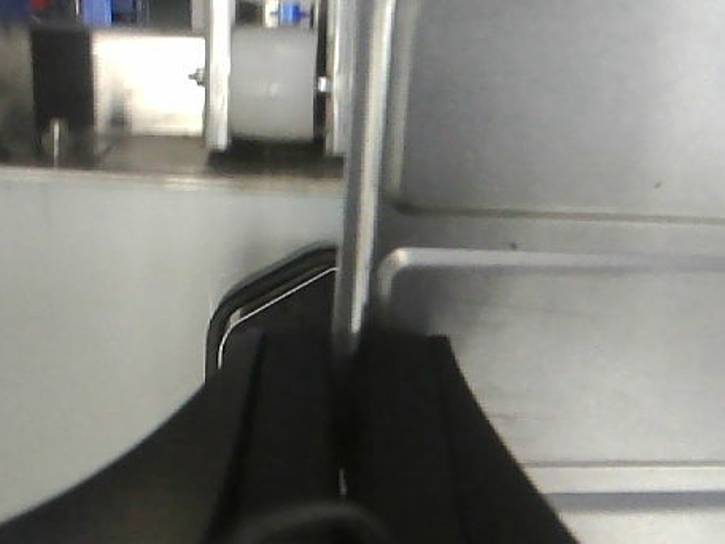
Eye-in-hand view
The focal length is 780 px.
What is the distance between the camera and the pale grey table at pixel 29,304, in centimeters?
87.0 centimeters
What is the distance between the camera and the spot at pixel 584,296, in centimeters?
13.8 centimeters
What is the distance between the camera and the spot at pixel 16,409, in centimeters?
87.5 centimeters
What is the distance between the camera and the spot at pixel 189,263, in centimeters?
88.1 centimeters
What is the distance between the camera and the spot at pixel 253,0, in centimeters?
20.7 centimeters
